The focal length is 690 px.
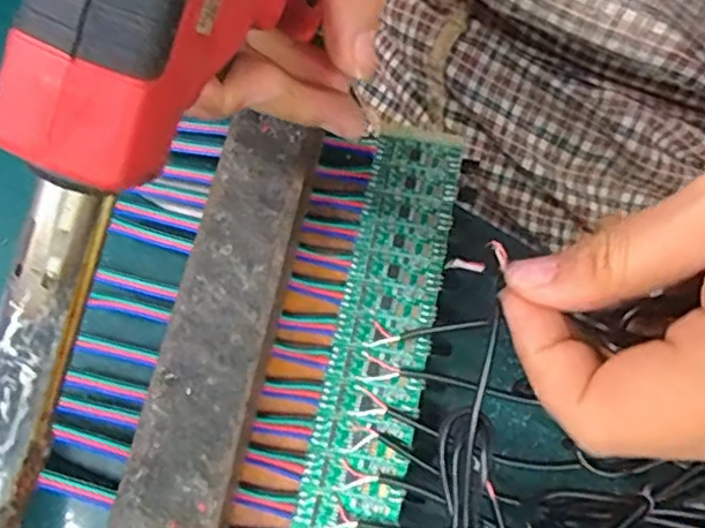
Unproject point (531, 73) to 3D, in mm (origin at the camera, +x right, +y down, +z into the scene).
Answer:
(80, -85, 306)

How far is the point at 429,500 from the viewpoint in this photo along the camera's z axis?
0.22 m

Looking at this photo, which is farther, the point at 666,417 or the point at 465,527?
the point at 465,527

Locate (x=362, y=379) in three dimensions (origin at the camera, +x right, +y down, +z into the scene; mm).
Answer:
(4, 39, 238)

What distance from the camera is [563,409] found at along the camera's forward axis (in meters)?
0.17

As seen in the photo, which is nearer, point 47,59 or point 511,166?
point 47,59

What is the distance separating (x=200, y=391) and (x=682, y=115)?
0.754 ft

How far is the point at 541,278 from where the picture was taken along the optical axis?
18.9cm

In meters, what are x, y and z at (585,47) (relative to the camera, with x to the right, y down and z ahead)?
(0.100, -0.092, 0.290)

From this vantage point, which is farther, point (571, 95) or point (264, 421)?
point (571, 95)

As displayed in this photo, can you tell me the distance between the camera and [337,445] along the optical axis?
0.23 metres

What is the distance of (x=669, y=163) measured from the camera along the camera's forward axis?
0.30 metres

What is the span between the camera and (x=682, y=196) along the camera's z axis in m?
0.17

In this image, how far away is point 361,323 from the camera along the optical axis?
0.24m

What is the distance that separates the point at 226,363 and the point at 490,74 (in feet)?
0.60

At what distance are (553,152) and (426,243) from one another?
102 mm

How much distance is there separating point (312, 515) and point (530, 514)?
0.07 m

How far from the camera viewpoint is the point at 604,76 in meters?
0.30

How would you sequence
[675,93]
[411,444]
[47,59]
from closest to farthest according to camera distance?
[47,59], [411,444], [675,93]

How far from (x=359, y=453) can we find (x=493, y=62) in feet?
0.61

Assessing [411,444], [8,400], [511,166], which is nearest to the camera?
[8,400]

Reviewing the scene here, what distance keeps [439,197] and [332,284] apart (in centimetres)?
5.2

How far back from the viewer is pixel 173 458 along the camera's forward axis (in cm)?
21.1
